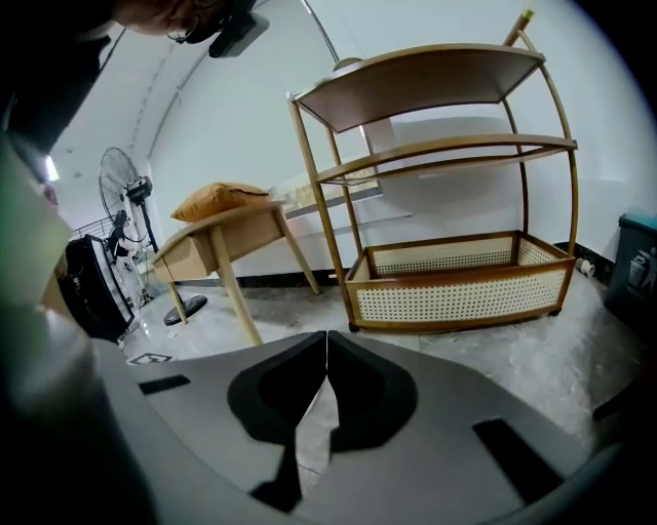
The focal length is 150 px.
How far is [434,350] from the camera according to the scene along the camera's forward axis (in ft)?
1.039

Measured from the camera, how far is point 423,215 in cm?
51.5

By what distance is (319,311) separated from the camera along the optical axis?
2.041 feet

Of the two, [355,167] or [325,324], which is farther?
[325,324]

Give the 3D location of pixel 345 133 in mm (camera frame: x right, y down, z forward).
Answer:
(78, -650, 680)

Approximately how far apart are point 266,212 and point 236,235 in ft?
0.534

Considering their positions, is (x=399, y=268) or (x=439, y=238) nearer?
(x=439, y=238)

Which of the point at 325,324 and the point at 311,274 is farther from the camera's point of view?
the point at 311,274

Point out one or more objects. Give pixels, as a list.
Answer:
- floor [513, 350]

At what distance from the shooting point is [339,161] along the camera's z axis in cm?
50.2

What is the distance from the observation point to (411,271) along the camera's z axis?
0.589 m

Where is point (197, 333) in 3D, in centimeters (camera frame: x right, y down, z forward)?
(-69.4, 39.5, 61.7)

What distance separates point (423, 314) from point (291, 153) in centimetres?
101.7

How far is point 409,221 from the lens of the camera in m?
0.543

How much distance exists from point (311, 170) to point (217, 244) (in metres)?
0.302

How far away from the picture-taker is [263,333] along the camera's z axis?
56.2 cm

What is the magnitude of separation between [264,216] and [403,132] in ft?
1.929

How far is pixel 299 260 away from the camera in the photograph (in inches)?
26.83
